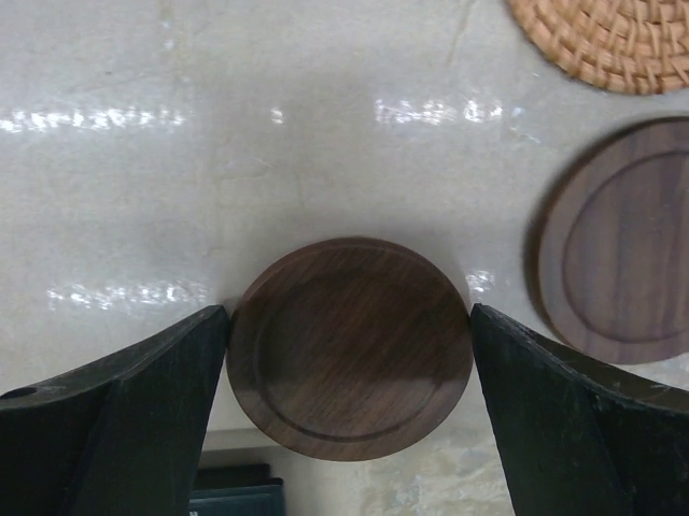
Question: Measured side to side, is the dark brown disc at x=350, y=360 larger than 2 inches?
a: No b: Yes
Answer: b: Yes

